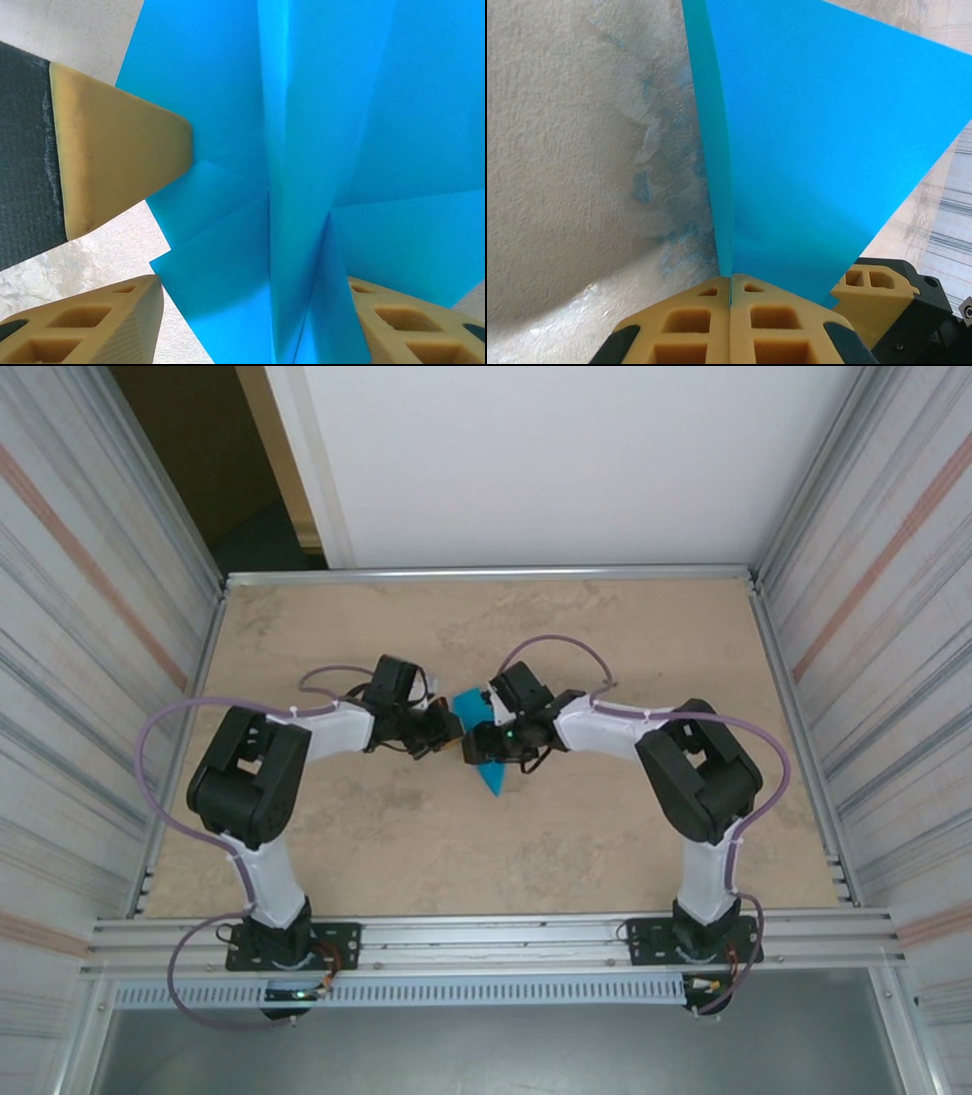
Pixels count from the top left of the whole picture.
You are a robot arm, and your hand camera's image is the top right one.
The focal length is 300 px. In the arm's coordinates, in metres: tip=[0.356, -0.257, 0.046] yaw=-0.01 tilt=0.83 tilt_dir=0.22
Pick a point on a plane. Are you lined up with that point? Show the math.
Plane: pixel (820, 152)
Spot straight below the gripper: (675, 255)
Error right in the picture ≈ 0.035 m
Error up in the picture ≈ 0.040 m
Picture right, in the arm's axes = (cos(yaw), sin(yaw)) = (cos(-0.01), sin(-0.01)) = (1.000, -0.010)
Picture up, in the arm's axes = (-sin(yaw), cos(yaw)) = (0.010, 1.000)
Move = error right · picture right + error up · picture up = 0.035 · (1.000, -0.010) + 0.040 · (0.010, 1.000) = (0.035, 0.040) m
Target = tip + move = (0.356, -0.257) + (0.035, 0.040) = (0.391, -0.217) m
Length of the move = √(0.035² + 0.040²) = 0.053 m
Lined up (within 0.02 m)? 0.053 ≥ 0.02, so no
